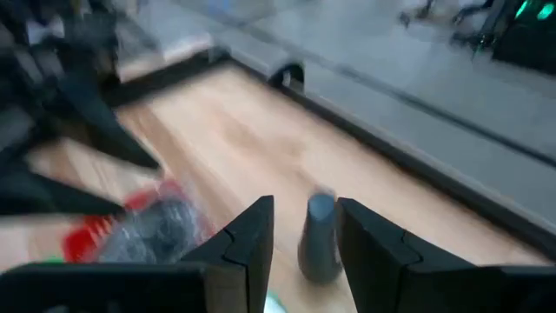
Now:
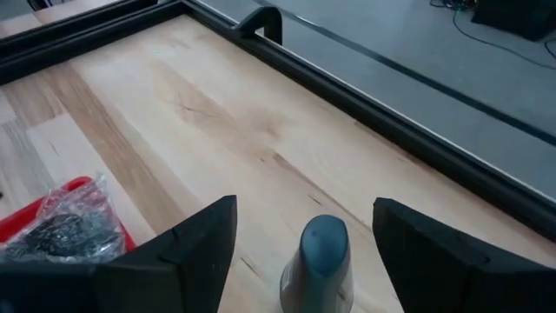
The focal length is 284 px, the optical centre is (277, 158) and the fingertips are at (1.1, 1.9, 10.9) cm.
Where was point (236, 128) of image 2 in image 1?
[268, 149]
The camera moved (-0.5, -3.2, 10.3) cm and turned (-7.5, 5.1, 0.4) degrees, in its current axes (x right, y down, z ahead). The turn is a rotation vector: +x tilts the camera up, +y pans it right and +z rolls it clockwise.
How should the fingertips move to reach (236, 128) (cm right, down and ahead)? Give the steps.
Match in image 1: (268, 149)
Lens distortion: small, but there's too little parallax to triangulate reliably
Estimated depth ≈ 30.8 cm
Right of the camera = (x - centre x) × depth / focal length = (236 - 277) × 30.8 / 284 = -4.4 cm
Down from the camera = (y - centre y) × depth / focal length = (128 - 158) × 30.8 / 284 = -3.3 cm
From the fingertips = (right, down, depth) - fingertips = (-4.4, -3.3, 30.8) - (1.1, 1.9, 10.9) = (-5.5, -5.2, 19.9) cm
Between the fingers? no
